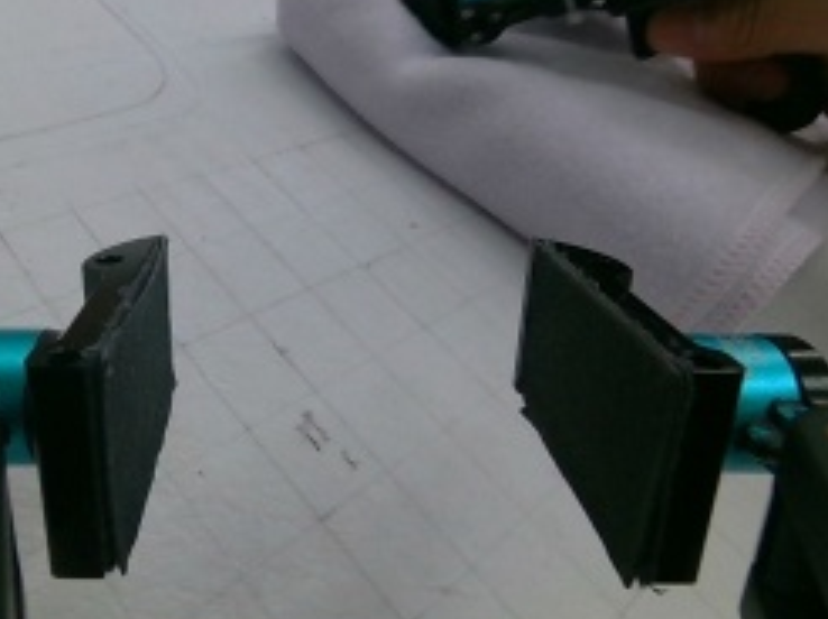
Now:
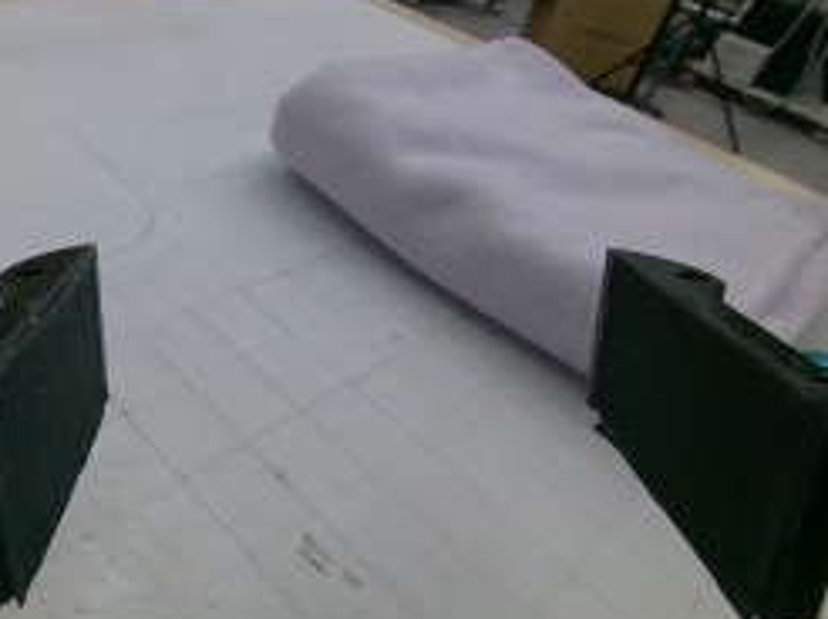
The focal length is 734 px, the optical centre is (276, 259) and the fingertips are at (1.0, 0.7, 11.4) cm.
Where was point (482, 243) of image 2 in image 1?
[488, 149]
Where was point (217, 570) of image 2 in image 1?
[210, 438]
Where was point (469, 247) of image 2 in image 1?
[475, 152]
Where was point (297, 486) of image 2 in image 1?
[300, 363]
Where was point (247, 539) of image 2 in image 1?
[244, 411]
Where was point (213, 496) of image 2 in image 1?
[212, 365]
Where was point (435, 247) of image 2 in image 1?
[441, 152]
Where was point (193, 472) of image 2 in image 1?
[192, 340]
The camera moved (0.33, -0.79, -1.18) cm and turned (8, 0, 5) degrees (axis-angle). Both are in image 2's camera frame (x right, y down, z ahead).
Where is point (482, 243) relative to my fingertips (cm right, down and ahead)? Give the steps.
In image 1: (488, 149)
Lens distortion: small
Corrected for the turn = (488, 149) rotated by (-8, 0, -5) degrees = (479, 234)
Shift in y = 234 - 243 = -9 px, too small to triangulate
Depth ~ 23.4 cm
Right of the camera = (x - centre x) * depth / focal length = (482 - 276) * 23.4 / 734 = 6.6 cm
Down from the camera = (y - centre y) * depth / focal length = (243 - 259) * 23.4 / 734 = -0.5 cm
From the fingertips = (right, down, depth) - fingertips = (6.6, -0.5, 23.4) - (1.0, 0.7, 11.4) = (5.6, -1.2, 12.0) cm
Would closing now pinch that exact spot? no
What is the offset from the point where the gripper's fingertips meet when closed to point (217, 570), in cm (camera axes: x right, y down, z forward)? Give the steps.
In image 1: (210, 438)
Lens distortion: small, but the parallax is too slight for a reliable depth
Depth ~ 15.2 cm
Right of the camera = (x - centre x) * depth / focal length = (217 - 276) * 15.2 / 734 = -1.2 cm
Down from the camera = (y - centre y) * depth / focal length = (570 - 259) * 15.2 / 734 = 6.4 cm
From the fingertips = (right, down, depth) - fingertips = (-1.2, 6.4, 15.2) - (1.0, 0.7, 11.4) = (-2.2, 5.7, 3.8) cm
Would closing now pinch that exact spot? no
